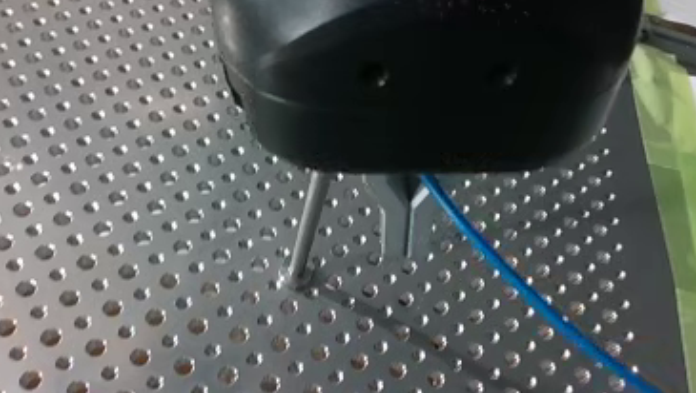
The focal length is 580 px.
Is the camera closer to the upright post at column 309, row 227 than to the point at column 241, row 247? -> Yes
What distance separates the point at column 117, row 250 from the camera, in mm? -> 298 mm
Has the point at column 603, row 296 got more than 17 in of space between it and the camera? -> No
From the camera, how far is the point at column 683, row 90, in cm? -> 45.5 cm
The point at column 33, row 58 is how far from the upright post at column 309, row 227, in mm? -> 217 mm
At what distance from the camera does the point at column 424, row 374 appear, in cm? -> 28.8 cm
